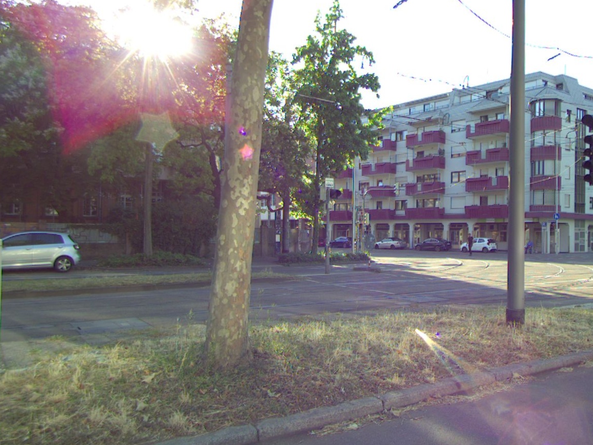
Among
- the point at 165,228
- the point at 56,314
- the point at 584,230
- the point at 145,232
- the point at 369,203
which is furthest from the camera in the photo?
the point at 369,203

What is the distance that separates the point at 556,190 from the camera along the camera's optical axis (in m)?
48.3

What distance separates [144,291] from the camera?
12.8 m

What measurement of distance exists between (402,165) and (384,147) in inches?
142

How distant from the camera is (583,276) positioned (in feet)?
55.4

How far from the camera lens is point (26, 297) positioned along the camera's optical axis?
11.6 meters

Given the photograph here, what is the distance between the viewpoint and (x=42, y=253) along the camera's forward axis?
2009 cm

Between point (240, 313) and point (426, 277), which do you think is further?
point (426, 277)

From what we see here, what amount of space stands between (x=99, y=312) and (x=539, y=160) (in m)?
46.9

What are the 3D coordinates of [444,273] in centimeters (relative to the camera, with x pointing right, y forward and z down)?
(544, 1810, 180)

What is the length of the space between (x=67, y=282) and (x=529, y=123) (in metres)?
46.4

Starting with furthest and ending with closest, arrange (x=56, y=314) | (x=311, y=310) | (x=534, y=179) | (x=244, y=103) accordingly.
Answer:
(x=534, y=179), (x=56, y=314), (x=311, y=310), (x=244, y=103)

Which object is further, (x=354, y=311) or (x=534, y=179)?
(x=534, y=179)

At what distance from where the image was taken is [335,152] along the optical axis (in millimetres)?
26287

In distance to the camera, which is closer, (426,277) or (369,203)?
(426,277)

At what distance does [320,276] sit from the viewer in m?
16.6

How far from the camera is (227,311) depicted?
9605 mm

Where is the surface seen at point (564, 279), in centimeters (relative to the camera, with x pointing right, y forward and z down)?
(905, 1636, 183)

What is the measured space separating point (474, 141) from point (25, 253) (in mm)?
45703

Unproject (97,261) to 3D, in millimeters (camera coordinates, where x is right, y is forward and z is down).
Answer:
(-8456, 22303, 1606)

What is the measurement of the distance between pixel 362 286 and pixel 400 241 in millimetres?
46142

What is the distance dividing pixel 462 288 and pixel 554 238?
4264cm

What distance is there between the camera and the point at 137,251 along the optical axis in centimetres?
2303
